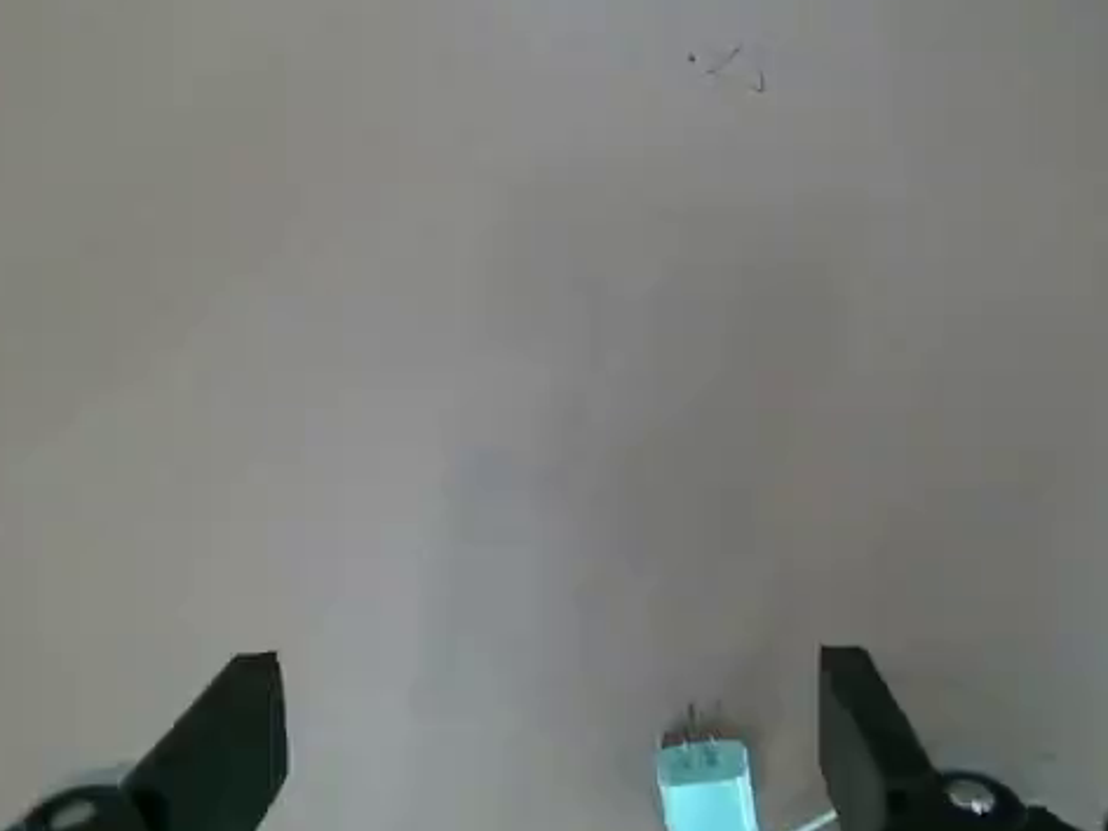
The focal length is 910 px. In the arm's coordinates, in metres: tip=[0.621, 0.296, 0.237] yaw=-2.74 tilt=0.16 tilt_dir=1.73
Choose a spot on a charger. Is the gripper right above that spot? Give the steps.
Charger: pixel (705, 799)
Going straight down, the gripper lands at: (611, 320)
Gap right in the picture ≈ 0.043 m
Gap up in the picture ≈ -0.217 m
Picture right, in the arm's axes = (cos(yaw), sin(yaw)) = (cos(-2.74), sin(-2.74)) = (-0.920, -0.391)
Picture up, in the arm's axes = (-sin(yaw), cos(yaw)) = (0.391, -0.920)
Move = gap right · picture right + gap up · picture up = 0.043 · (-0.920, -0.391) + (-0.217) · (0.391, -0.920) = (-0.124, 0.183) m
Target = tip + move = (0.621, 0.296) + (-0.124, 0.183) = (0.497, 0.479) m
Length of the move = √((-0.124)² + 0.183²) = 0.221 m
Lined up (within 0.02 m)? 0.221 ≥ 0.02, so no
